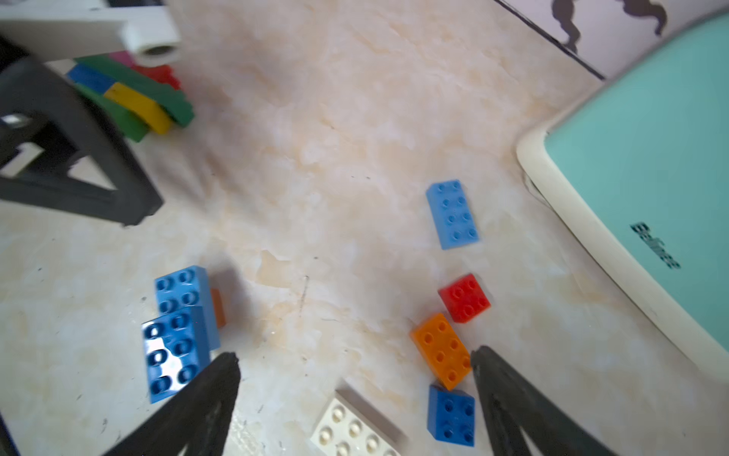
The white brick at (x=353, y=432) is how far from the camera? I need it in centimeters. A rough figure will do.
About 20 cm from the camera.
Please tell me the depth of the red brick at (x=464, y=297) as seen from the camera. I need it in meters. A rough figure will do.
Roughly 0.24 m.
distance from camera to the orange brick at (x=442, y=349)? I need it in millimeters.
It's 222 mm away.
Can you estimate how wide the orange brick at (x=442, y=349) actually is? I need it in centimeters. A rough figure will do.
Close to 3 cm.
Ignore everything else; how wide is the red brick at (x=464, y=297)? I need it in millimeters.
About 38 mm, judging by the image.
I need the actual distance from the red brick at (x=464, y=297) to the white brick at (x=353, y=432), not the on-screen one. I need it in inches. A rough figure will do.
I'd say 6 in.
